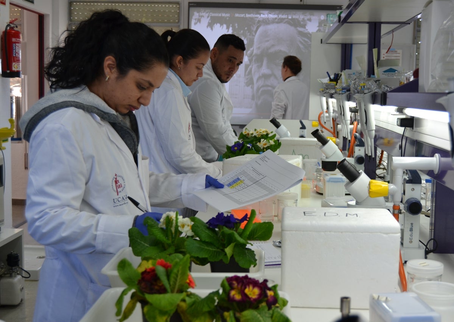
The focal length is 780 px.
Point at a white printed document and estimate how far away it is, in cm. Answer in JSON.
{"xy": [252, 182], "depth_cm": 211.2}
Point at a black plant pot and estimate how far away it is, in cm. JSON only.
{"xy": [227, 267], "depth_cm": 159.7}
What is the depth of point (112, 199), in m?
1.811
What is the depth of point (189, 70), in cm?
290.2
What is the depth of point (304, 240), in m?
1.628
